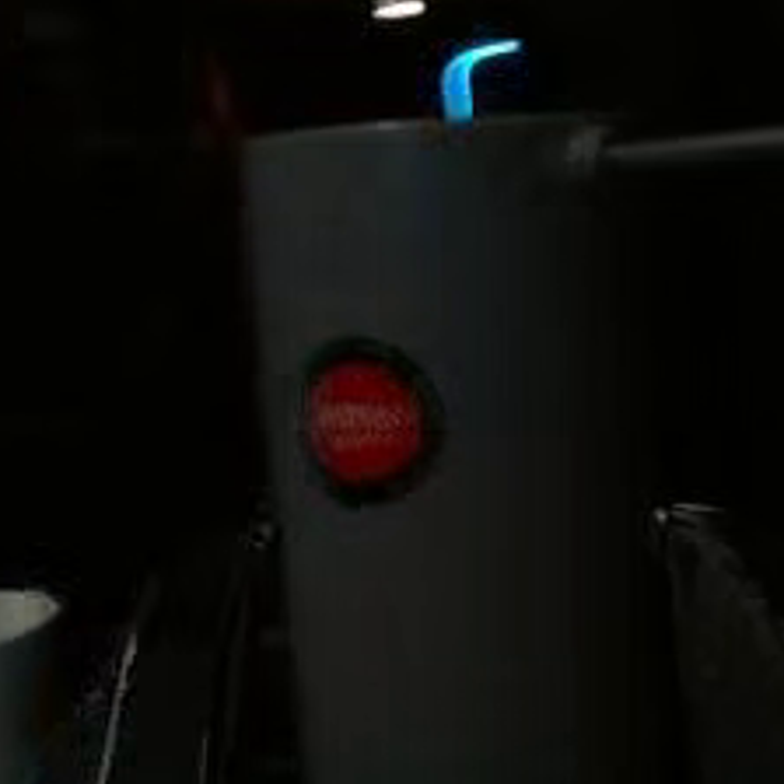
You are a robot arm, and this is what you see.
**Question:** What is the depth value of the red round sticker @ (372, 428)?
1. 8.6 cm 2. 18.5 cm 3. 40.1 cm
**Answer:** 3.

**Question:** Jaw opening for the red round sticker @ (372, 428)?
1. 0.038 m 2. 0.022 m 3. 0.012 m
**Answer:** 1.

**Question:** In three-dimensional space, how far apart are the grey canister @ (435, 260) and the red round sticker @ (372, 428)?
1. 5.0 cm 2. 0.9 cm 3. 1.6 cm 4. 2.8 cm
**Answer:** 1.

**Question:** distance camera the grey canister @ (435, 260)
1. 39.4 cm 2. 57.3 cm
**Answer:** 1.

